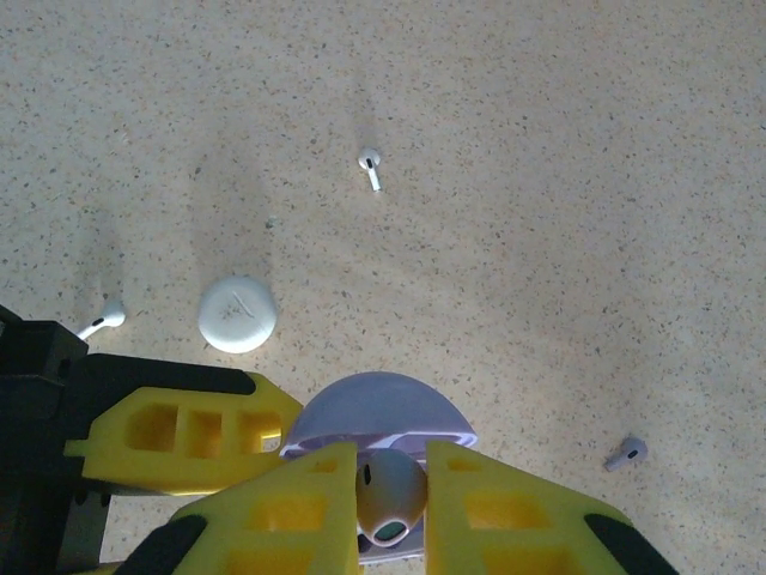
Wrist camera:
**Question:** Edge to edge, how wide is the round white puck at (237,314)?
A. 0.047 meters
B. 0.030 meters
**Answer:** A

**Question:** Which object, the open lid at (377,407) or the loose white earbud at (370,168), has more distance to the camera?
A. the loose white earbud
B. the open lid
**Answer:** A

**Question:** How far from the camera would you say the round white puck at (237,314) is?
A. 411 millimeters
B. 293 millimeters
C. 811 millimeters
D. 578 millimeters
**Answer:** B

